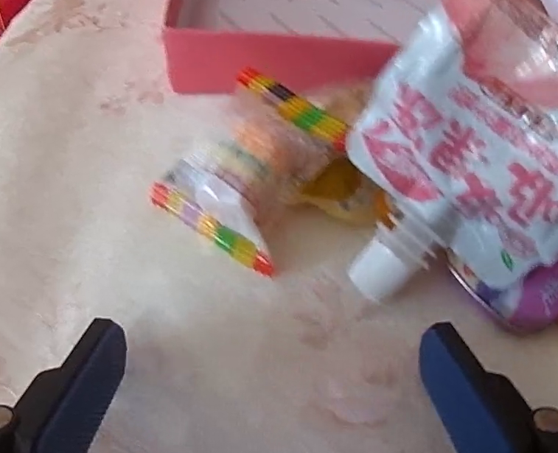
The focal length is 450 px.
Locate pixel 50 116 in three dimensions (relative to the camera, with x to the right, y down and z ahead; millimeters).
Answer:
(-101, -48, 176)

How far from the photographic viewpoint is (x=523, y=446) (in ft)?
0.21

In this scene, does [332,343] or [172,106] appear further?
[172,106]

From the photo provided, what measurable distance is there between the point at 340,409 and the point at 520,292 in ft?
0.21

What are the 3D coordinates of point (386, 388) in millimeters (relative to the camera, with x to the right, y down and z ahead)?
(31, 47, 121)

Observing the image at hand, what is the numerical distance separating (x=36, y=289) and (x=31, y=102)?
9.9 cm

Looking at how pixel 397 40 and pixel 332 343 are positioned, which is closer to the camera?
pixel 332 343

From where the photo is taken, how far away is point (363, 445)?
11.1 cm

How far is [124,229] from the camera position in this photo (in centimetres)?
14.7

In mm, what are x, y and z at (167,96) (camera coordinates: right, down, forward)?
(-48, -56, 186)

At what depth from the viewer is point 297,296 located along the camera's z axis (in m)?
0.14

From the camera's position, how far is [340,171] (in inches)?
5.67

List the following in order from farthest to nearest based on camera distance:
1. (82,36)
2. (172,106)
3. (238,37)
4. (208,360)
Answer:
(82,36)
(172,106)
(238,37)
(208,360)

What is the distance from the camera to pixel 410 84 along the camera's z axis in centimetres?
10.8

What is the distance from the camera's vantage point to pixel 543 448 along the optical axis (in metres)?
0.06

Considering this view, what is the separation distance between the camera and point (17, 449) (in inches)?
2.46

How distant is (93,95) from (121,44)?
4.1 centimetres

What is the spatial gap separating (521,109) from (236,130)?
0.268 feet

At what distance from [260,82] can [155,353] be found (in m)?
0.09

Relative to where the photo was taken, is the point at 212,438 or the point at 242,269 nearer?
the point at 212,438

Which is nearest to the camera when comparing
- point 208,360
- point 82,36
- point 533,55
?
point 533,55

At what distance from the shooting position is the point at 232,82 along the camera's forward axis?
0.18 m

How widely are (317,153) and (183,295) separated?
0.196 ft
